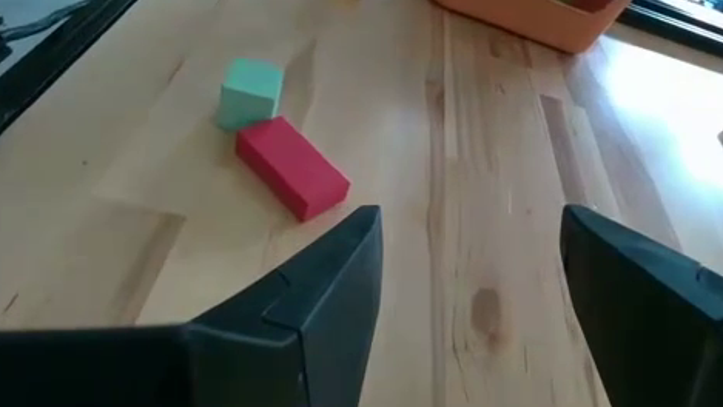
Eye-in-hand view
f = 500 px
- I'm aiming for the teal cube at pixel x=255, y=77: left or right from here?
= left
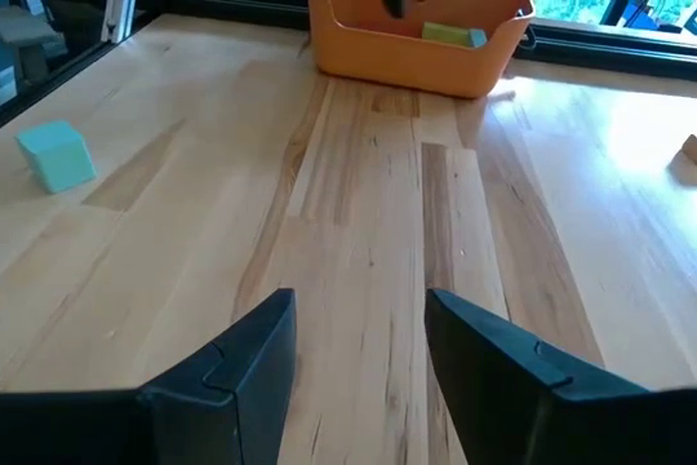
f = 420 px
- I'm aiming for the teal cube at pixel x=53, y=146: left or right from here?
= left
